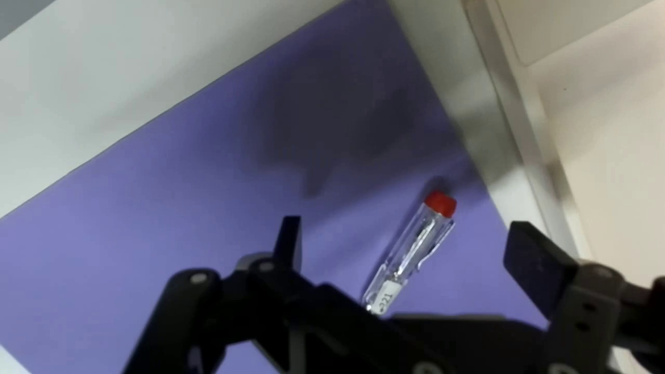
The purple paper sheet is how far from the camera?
approximately 18.5 centimetres
